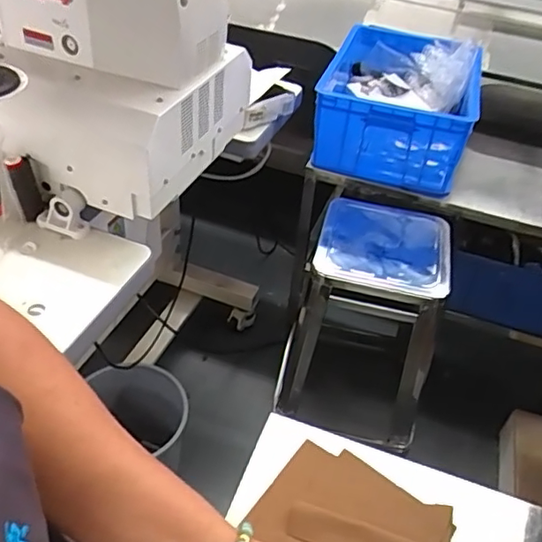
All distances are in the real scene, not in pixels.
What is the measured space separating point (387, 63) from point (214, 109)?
2.858 feet

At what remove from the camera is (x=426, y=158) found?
1357 mm

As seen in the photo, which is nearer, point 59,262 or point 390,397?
point 59,262

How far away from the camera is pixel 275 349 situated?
1.706 metres

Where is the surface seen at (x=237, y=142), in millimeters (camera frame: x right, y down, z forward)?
(-74, -285, 1262)

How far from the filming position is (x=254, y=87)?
1.441 metres

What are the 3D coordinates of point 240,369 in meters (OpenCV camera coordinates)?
(-0.090, 0.290, 1.677)

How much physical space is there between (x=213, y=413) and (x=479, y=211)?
0.935 m

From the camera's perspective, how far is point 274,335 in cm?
173.3

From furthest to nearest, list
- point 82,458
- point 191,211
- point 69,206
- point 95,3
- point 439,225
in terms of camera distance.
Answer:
point 191,211 > point 439,225 > point 69,206 > point 95,3 > point 82,458

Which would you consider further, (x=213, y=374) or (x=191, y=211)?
(x=191, y=211)

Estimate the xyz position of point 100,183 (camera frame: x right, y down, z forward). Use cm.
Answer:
(-27.6, -14.2, 91.7)

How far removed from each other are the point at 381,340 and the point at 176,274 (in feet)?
2.166

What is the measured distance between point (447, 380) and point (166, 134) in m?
1.192

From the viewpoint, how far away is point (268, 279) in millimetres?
1959

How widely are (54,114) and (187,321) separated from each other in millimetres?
940

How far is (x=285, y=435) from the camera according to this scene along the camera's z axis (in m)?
0.830

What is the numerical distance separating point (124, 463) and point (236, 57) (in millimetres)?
890

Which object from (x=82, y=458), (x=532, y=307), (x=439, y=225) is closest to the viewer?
(x=82, y=458)

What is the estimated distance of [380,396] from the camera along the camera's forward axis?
162.9 centimetres

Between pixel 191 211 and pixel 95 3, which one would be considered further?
pixel 191 211

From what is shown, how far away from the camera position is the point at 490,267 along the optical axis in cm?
144.7

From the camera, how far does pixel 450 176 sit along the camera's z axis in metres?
1.409
